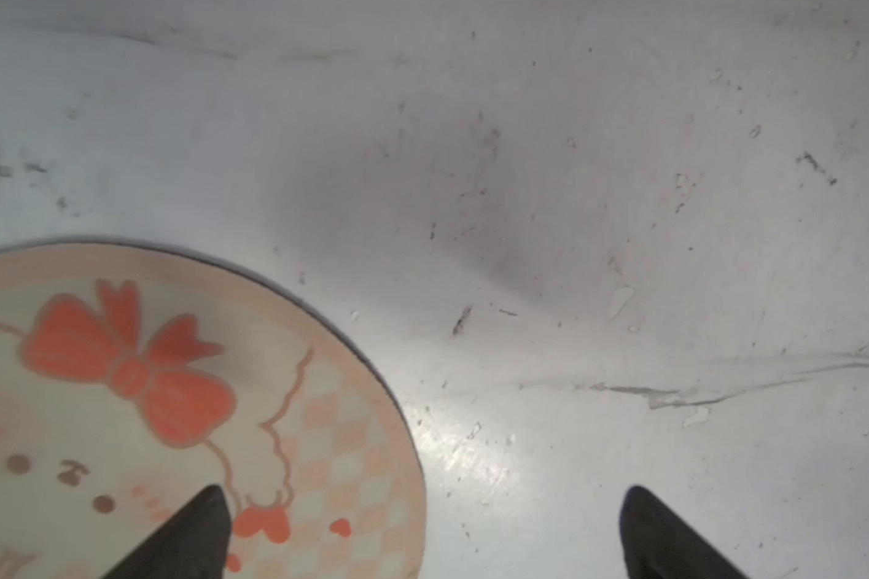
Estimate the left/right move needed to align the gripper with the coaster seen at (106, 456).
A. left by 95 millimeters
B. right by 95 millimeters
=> A. left by 95 millimeters
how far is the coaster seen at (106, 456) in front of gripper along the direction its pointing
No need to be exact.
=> 23 millimeters
